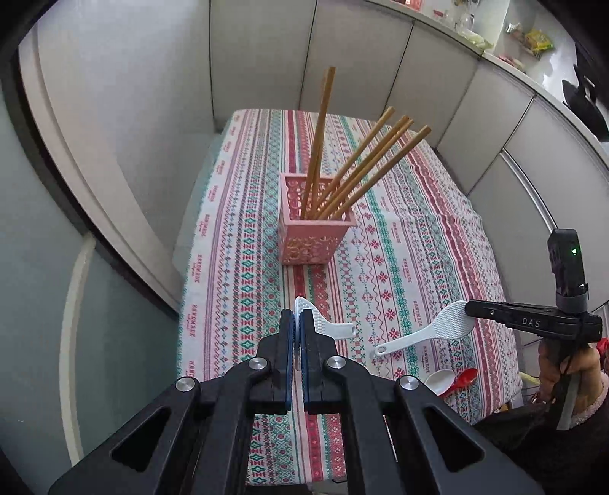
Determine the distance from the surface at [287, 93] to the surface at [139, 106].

about 70.9 cm

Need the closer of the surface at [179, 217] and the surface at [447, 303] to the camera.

the surface at [447, 303]

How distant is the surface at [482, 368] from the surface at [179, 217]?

about 88.0 cm

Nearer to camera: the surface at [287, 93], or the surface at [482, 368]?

the surface at [482, 368]

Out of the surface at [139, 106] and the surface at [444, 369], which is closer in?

the surface at [444, 369]

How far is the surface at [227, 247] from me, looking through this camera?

about 32.0 cm

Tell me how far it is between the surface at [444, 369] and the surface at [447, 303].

about 11.3 cm

